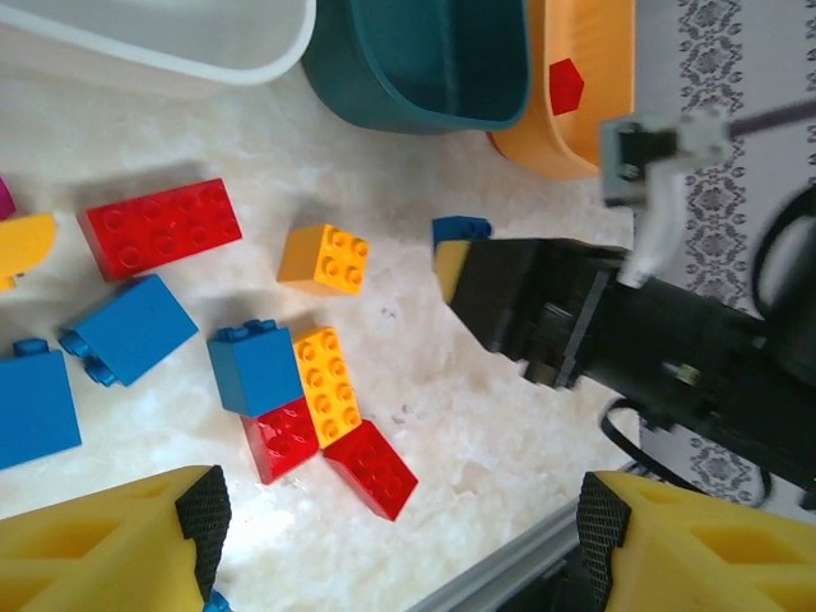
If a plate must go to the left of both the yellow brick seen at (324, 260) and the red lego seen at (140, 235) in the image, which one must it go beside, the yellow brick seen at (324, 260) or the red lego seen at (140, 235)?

The red lego.

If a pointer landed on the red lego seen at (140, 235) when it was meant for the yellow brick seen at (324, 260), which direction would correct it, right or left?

Right.

